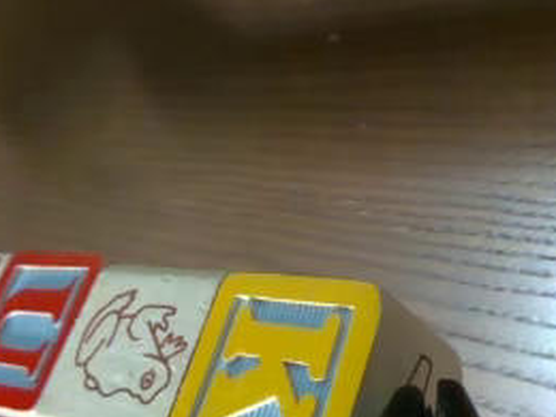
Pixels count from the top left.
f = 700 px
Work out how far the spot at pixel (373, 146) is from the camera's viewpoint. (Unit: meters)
0.197 meters.
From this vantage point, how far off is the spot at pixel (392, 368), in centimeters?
9.6 centimeters.
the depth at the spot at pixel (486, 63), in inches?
6.6 inches.
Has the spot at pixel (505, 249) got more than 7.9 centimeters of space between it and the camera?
Yes.
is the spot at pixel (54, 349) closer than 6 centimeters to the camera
No.
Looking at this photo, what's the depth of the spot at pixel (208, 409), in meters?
0.105 meters.
